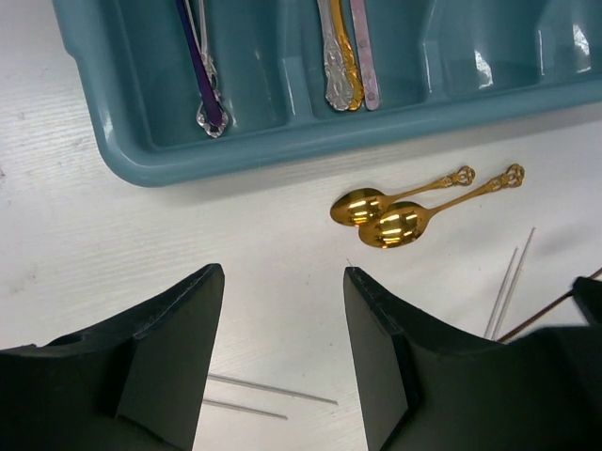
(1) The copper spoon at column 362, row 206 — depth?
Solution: 0.347m.
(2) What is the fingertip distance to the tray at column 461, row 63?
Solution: 0.319m.
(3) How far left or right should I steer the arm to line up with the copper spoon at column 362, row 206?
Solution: Right: 0.066m.
